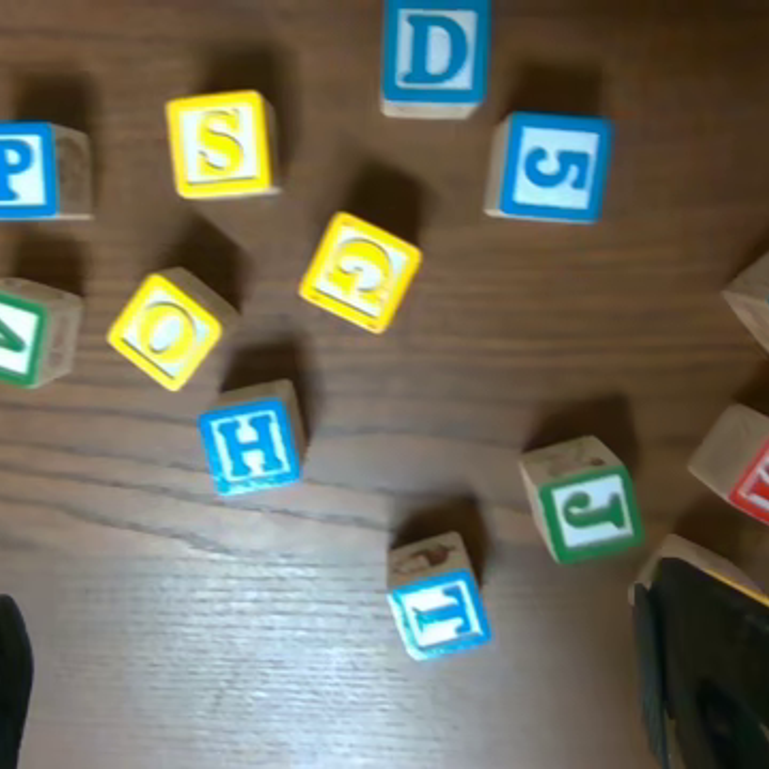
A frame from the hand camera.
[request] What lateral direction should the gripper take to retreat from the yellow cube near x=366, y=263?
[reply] Left
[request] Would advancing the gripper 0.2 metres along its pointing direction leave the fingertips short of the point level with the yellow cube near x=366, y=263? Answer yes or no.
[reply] No
